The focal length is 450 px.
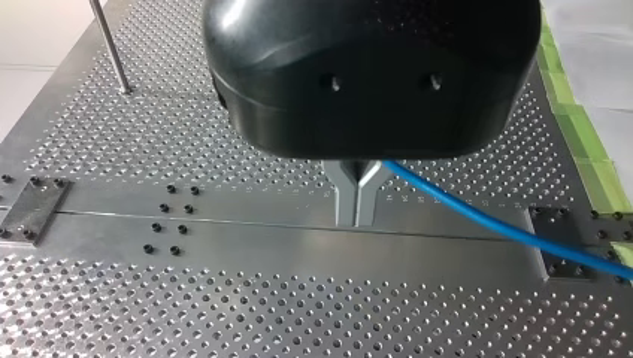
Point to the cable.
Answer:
(478, 217)

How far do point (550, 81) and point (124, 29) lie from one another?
0.740 meters

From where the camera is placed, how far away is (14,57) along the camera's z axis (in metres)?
1.804

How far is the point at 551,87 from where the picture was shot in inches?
28.91

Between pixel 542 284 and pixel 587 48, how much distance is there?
21.07 inches

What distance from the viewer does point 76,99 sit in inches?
27.11

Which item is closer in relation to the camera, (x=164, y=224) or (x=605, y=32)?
(x=164, y=224)

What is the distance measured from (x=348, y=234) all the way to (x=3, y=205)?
0.422 meters

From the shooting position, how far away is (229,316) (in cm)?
46.7

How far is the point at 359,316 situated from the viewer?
47.0 centimetres

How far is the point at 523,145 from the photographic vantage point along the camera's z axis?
2.112ft

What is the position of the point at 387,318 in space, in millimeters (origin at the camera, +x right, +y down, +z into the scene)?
(69, 131, 474)

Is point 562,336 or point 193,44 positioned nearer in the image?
point 562,336

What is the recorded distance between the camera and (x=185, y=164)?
60.6cm

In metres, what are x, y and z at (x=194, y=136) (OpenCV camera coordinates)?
(-0.179, -0.080, 0.642)

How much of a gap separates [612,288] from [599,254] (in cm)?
4.4

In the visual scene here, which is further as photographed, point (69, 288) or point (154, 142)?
point (154, 142)

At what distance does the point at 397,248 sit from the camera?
0.526 meters
